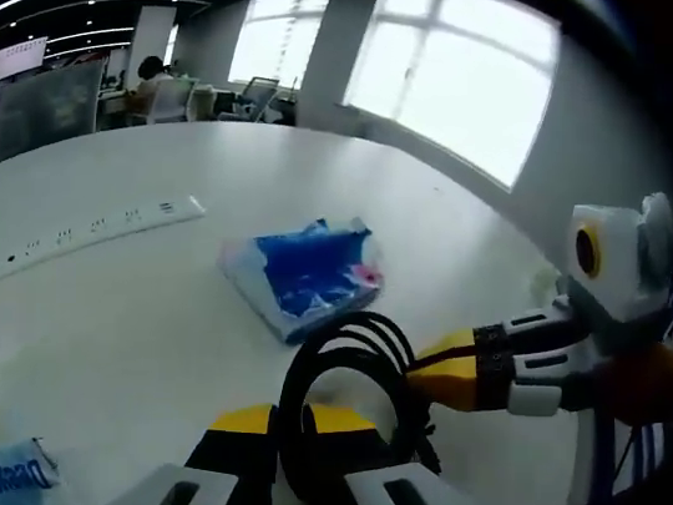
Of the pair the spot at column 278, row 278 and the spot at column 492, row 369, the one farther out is the spot at column 278, row 278.
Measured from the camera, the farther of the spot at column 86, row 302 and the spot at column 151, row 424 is the spot at column 86, row 302.
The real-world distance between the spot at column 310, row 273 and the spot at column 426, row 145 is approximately 200.2 cm.
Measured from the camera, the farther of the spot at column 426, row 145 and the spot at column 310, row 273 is the spot at column 426, row 145.
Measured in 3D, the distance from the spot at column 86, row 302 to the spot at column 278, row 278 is 16.4 cm.
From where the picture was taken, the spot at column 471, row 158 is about 168.6 cm away.
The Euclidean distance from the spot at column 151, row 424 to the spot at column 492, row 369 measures 19.0 cm.
